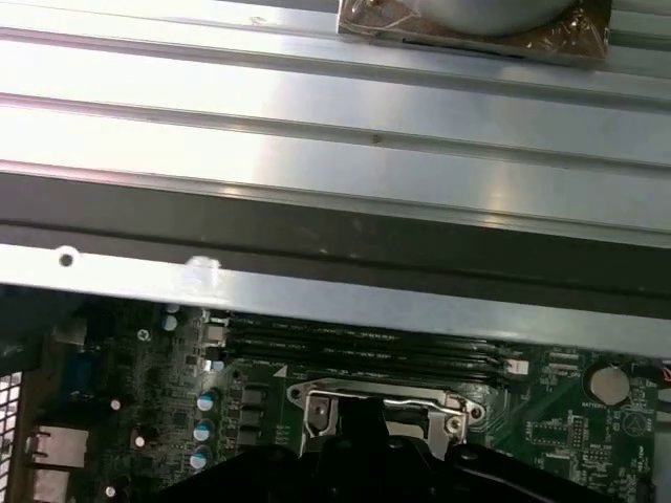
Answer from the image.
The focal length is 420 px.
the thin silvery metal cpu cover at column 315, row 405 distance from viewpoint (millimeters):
209
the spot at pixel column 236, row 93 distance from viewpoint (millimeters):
245
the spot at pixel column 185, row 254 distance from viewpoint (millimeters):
69
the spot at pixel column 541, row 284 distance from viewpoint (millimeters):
69
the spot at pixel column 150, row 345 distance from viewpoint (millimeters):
215
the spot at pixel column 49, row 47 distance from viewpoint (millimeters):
243
